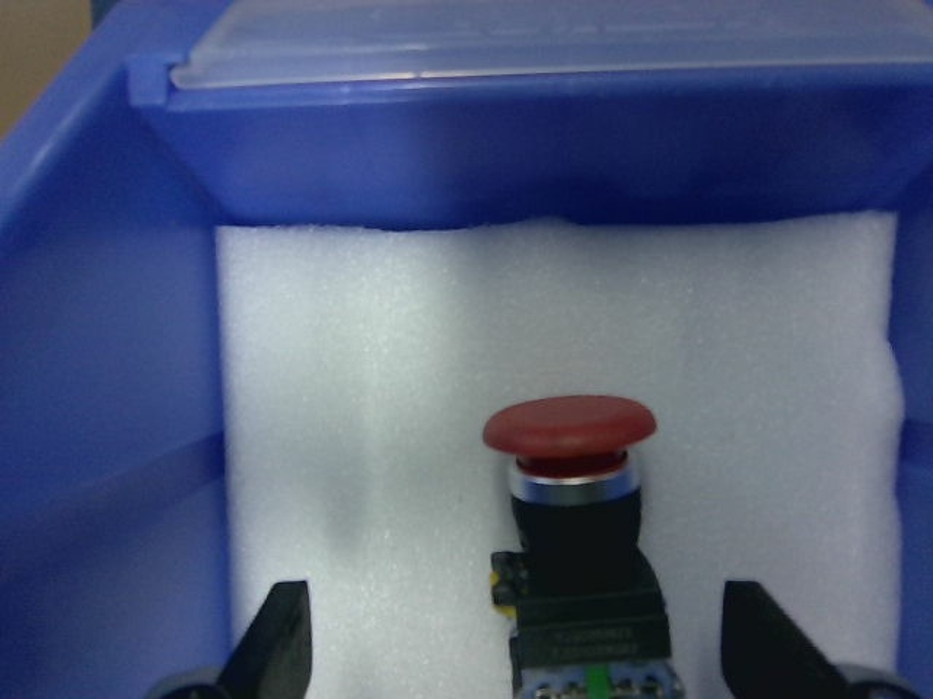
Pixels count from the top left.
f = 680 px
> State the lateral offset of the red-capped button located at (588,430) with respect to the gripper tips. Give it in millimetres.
12 millimetres to the right.
